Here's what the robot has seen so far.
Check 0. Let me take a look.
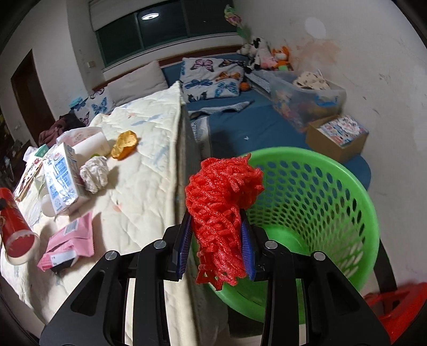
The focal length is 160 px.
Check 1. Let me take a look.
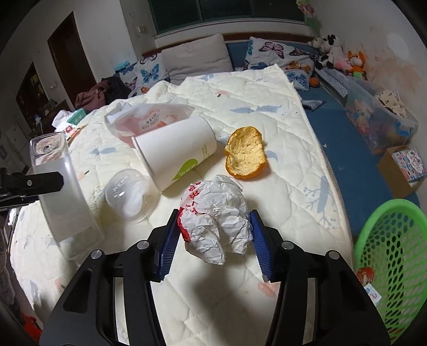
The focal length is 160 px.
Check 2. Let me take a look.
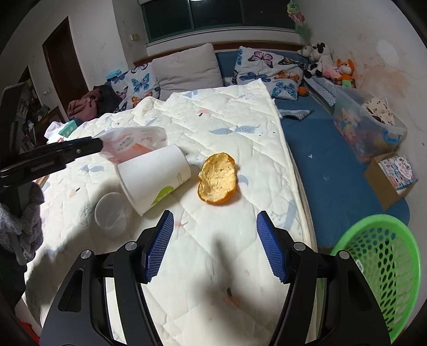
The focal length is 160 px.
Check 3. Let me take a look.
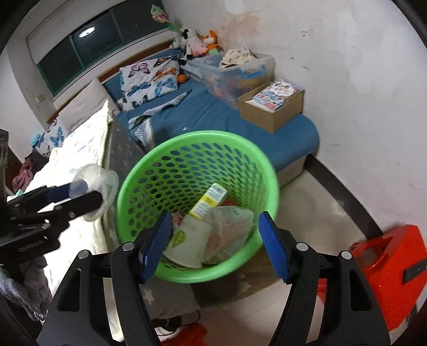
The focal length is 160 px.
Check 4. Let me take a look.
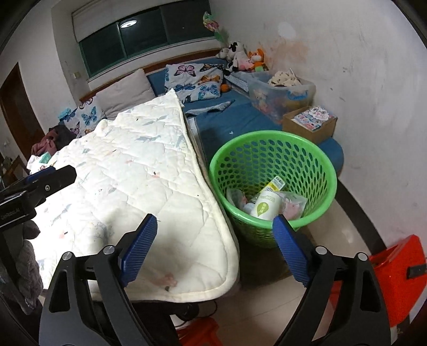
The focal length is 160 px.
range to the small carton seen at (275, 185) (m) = 0.424
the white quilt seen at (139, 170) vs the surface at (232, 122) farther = surface at (232, 122)
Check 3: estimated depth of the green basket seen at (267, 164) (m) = 0.237
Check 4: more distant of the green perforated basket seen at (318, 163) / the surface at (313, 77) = surface at (313, 77)
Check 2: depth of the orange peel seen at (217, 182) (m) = 0.201
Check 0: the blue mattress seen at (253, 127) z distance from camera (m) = 0.841
